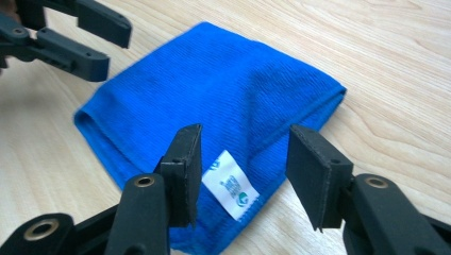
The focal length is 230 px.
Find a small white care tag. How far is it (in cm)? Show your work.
Position in the image: (224, 179)
Endpoints: (213, 164), (248, 206)
Apparent span = √((248 − 213)² + (206 − 164)²) = 55 px
True span ≈ 3.3 cm
Depth = focal length × true span ÷ apparent span = 230 × 3.3 ÷ 55 = 13.8 cm
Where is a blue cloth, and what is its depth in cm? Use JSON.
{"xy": [239, 104], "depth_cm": 15.5}
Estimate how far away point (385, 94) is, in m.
0.17
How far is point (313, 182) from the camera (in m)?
0.08
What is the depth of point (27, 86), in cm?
24.6
